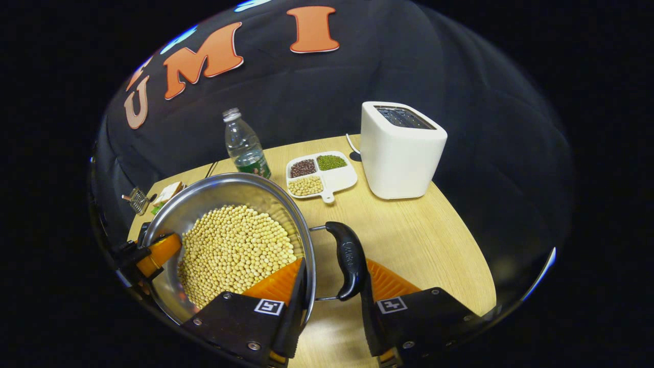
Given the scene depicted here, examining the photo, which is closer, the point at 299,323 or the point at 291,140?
the point at 299,323

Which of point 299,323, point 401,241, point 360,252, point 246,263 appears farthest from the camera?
point 401,241

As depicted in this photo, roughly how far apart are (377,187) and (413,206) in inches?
3.54

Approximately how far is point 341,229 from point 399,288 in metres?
0.07

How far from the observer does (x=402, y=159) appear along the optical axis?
0.23 m

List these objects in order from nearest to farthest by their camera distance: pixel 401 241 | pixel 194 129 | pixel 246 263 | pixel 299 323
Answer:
pixel 299 323
pixel 246 263
pixel 401 241
pixel 194 129

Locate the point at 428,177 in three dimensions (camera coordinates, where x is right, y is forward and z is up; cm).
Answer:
(18.4, 25.7, 4.5)

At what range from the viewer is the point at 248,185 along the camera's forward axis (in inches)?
7.66

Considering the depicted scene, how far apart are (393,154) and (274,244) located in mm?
216

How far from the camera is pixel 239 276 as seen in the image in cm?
15.8

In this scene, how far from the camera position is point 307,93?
0.44 metres

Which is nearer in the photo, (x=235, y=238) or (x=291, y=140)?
(x=235, y=238)

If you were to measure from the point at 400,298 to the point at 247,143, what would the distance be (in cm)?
29.5

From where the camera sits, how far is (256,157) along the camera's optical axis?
0.888 ft

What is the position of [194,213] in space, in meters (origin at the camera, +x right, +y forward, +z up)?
(-0.207, 0.208, -0.025)

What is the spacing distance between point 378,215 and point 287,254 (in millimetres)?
189

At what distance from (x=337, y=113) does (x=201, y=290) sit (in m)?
0.64

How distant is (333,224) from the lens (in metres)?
0.14

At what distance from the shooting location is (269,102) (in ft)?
1.45

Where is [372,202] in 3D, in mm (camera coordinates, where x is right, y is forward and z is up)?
(94, 322, -5)

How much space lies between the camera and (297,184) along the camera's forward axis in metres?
0.36

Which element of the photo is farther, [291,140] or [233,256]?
[291,140]

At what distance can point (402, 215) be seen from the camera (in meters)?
0.29
